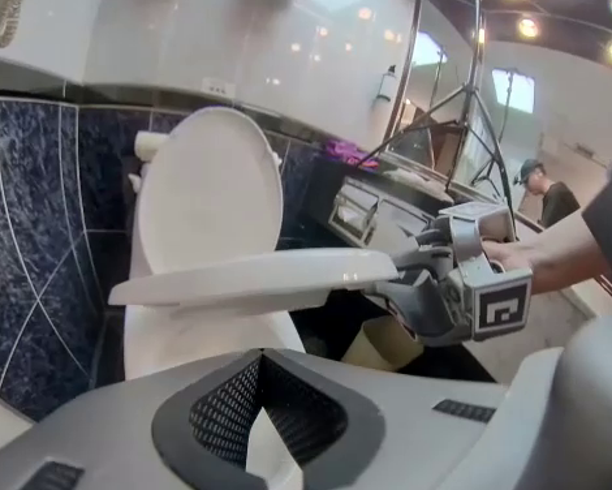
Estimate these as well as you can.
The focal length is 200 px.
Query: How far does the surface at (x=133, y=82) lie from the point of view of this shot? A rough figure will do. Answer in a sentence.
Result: The surface at (x=133, y=82) appears at a camera distance of 0.31 metres.
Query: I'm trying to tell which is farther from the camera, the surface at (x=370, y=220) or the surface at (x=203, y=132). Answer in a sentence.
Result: Of the surface at (x=370, y=220) and the surface at (x=203, y=132), the one farther from the camera is the surface at (x=370, y=220).
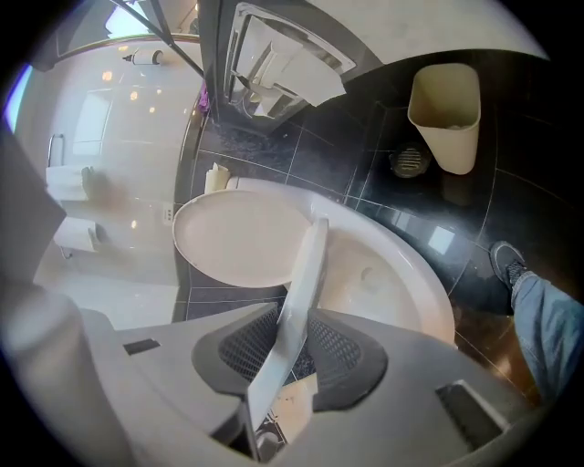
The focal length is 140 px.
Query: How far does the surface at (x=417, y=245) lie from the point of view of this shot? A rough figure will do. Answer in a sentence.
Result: The surface at (x=417, y=245) appears at a camera distance of 0.46 metres.
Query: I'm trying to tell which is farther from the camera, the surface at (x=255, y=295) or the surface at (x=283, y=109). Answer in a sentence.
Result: Of the surface at (x=255, y=295) and the surface at (x=283, y=109), the one farther from the camera is the surface at (x=255, y=295).
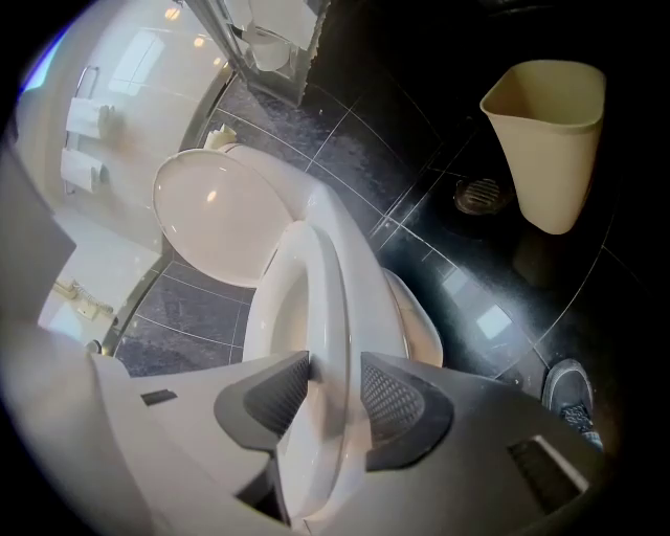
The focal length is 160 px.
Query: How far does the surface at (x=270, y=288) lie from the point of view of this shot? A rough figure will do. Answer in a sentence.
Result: The surface at (x=270, y=288) appears at a camera distance of 0.35 metres.
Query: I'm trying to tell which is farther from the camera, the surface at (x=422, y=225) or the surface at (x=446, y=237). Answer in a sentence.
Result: Of the surface at (x=422, y=225) and the surface at (x=446, y=237), the one farther from the camera is the surface at (x=422, y=225).
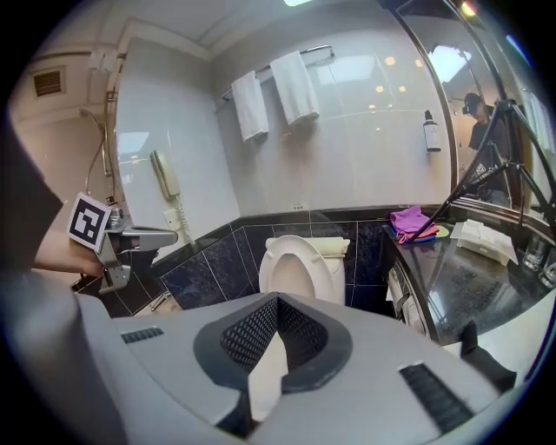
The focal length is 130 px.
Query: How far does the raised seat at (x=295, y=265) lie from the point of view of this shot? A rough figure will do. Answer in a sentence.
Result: The raised seat at (x=295, y=265) appears at a camera distance of 0.55 metres.
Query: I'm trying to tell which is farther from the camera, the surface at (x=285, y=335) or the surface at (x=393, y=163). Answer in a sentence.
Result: Of the surface at (x=285, y=335) and the surface at (x=393, y=163), the one farther from the camera is the surface at (x=393, y=163).
